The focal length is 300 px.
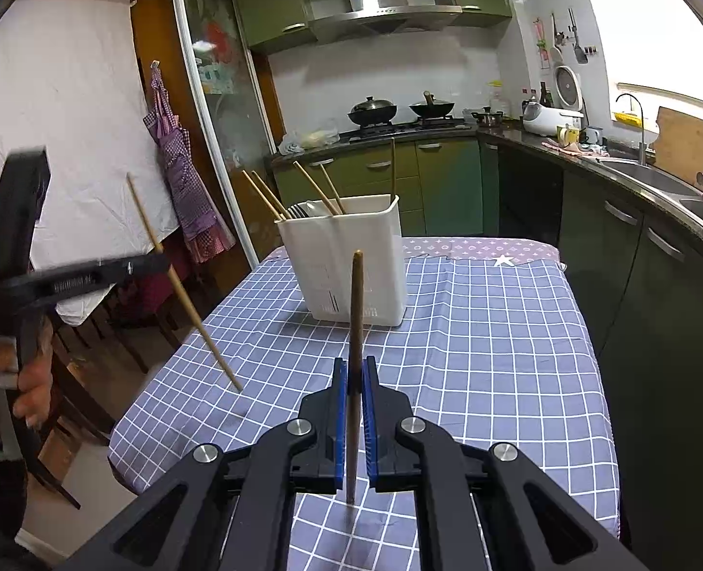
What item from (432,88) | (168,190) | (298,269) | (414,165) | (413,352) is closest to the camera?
(413,352)

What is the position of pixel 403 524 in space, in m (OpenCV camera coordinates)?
(0.043, 0.192, 0.181)

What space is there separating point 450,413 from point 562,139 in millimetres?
1123

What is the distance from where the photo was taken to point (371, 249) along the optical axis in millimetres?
325

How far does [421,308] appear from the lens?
407mm

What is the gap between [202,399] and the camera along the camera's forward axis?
338mm

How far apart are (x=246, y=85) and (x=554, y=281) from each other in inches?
75.73

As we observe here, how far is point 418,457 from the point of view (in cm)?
6.7

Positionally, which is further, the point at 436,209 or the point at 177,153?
the point at 436,209

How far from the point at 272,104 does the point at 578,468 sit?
7.816 feet

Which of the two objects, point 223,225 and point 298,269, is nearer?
point 298,269

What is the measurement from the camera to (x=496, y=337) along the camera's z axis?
1.085 ft

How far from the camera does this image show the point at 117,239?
891 millimetres

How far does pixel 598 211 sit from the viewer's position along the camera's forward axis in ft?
2.091

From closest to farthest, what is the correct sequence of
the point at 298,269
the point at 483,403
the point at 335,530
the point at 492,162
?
the point at 335,530 < the point at 483,403 < the point at 298,269 < the point at 492,162

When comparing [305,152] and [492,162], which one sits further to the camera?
[305,152]

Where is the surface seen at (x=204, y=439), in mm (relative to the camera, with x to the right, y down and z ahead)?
(-172, 177, 283)

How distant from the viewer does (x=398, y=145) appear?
5.279 feet

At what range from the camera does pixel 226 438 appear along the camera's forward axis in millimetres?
282

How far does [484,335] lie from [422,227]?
1.657 metres

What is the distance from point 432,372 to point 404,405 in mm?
238

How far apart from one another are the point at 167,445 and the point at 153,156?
1339 mm

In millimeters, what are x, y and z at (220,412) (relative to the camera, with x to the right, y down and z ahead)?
(-160, 154, 316)
